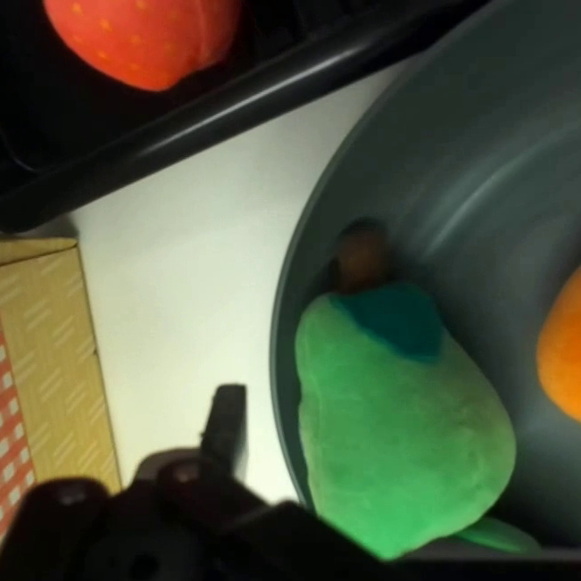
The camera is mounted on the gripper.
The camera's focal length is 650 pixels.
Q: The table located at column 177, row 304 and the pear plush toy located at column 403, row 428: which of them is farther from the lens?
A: Looks like the table.
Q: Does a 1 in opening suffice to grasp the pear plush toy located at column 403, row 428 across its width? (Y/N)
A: N.
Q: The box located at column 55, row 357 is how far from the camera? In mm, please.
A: Estimated at 263 mm.
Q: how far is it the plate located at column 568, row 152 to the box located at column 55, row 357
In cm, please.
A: 20.0 cm
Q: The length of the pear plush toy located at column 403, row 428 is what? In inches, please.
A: 2.8 in or so.
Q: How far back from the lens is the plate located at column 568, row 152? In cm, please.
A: It's 16.1 cm away.
